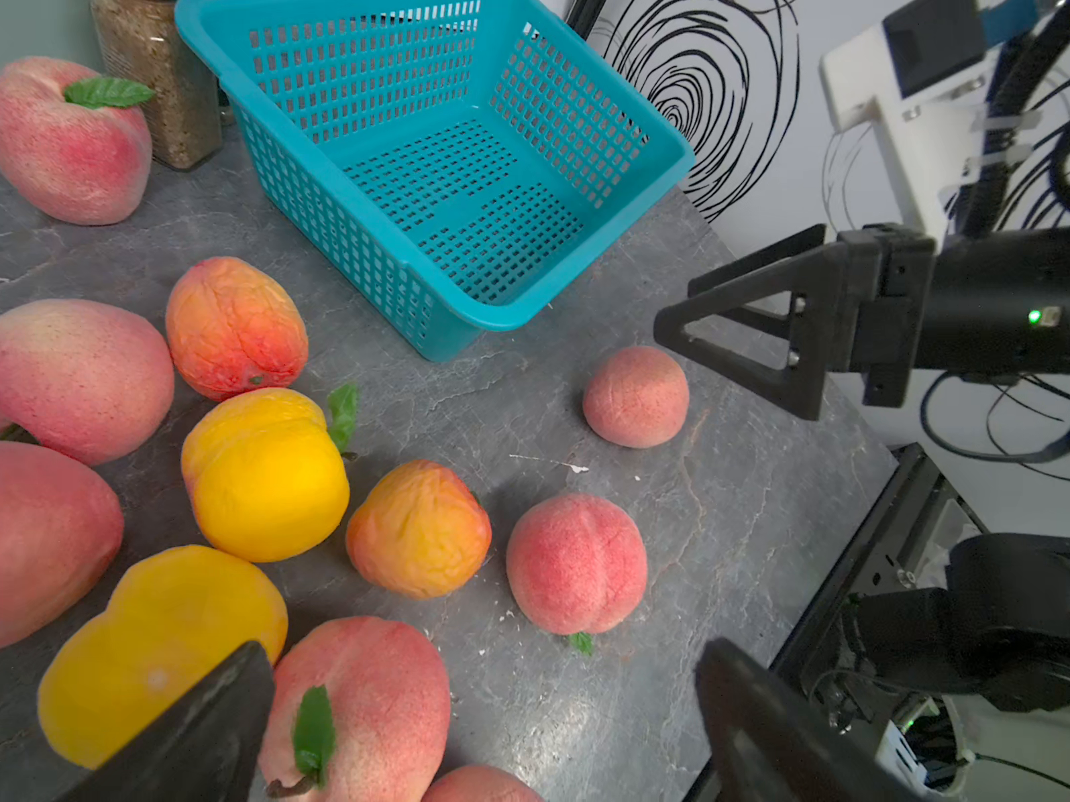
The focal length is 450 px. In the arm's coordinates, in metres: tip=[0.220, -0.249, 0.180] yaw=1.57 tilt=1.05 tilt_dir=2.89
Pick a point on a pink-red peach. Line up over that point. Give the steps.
Pink-red peach: at (357, 700)
Where the gripper would land: (379, 671)
Gap right in the image ≈ -0.007 m
Gap up in the image ≈ -0.009 m
Image right, in the arm's axes = (cos(yaw), sin(yaw)) = (cos(1.57), sin(1.57)) = (0.001, 1.000)
Image up, in the arm's axes = (-sin(yaw), cos(yaw)) = (-1.000, 0.001)
Move = gap right × image right + gap up × image up = -0.007 × (0.001, 1.000) + (-0.009) × (-1.000, 0.001) = (0.009, -0.007) m
Goal = tip + move = (0.220, -0.249) + (0.009, -0.007) = (0.229, -0.256) m
Distance to move = √(0.009² + (-0.007)²) = 0.011 m
Lined up before moving (within 0.02 m)? 0.011 < 0.02, so yes
